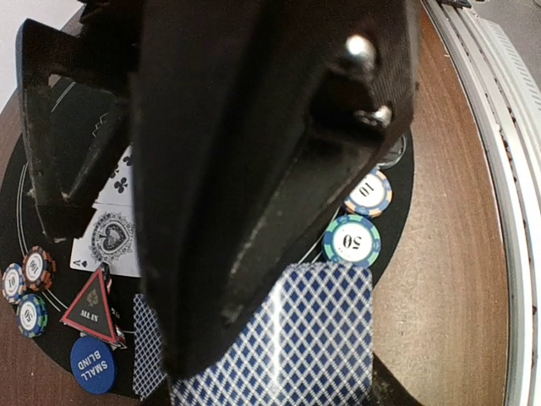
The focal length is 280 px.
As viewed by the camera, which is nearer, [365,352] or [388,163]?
[365,352]

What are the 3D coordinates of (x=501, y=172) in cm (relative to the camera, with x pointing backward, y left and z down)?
(-21.4, -21.5, -3.7)

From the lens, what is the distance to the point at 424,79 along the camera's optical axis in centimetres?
26.2

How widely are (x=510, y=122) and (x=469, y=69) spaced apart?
3.29 inches

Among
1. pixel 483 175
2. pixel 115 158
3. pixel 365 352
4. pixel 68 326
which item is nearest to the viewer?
pixel 365 352

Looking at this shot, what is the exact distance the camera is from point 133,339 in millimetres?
179

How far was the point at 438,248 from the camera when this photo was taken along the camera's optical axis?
0.195m

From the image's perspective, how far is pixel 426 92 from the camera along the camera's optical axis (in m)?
0.254

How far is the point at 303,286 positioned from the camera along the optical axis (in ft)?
0.211

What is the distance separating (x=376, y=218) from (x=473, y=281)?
9.6 cm

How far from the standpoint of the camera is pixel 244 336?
0.197ft

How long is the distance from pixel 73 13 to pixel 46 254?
1.935 feet

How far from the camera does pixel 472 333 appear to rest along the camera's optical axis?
168mm

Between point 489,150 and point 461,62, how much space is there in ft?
0.455

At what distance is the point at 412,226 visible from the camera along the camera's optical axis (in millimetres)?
203

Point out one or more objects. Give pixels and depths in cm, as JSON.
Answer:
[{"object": "deck", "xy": [296, 338], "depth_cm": 6.1}]

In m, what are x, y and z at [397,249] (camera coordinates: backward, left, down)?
(-0.197, -0.089, 0.028)

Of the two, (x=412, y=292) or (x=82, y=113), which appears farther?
(x=82, y=113)
